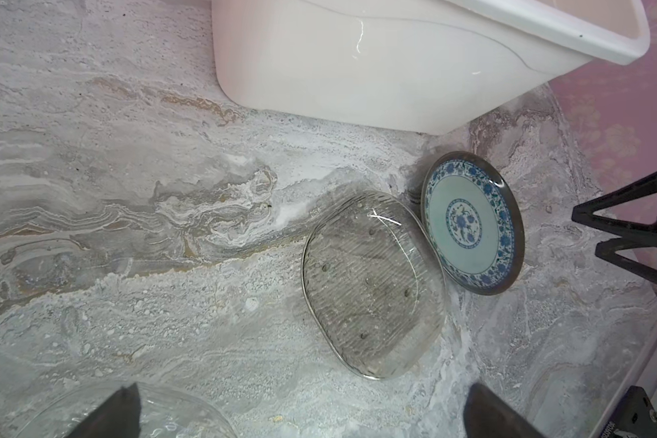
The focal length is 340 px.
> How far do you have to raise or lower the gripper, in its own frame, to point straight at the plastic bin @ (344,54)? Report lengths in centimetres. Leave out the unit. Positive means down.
-7.4
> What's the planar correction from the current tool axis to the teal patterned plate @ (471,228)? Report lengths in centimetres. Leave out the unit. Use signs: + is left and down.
[-19.3, 10.0]
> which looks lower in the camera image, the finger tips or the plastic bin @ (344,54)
the finger tips
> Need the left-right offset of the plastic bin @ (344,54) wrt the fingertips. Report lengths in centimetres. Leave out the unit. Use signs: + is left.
-3.0
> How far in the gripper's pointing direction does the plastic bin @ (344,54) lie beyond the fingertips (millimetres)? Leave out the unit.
194
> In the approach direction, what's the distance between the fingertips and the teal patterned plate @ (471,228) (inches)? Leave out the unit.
10.7
